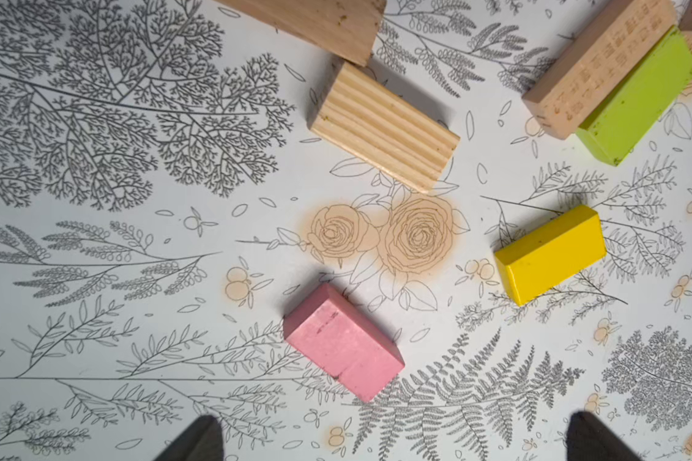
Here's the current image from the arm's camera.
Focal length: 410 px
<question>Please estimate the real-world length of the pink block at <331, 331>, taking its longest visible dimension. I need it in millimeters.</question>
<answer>Around 62 millimeters</answer>
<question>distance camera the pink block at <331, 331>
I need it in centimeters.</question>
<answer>Around 19.5 centimeters</answer>
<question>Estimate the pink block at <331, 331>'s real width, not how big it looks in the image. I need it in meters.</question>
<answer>Around 0.031 meters</answer>
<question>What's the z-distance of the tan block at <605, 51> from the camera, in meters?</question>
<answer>Around 0.188 meters</answer>
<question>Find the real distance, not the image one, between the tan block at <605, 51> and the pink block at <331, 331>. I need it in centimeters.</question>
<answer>Around 17.5 centimeters</answer>
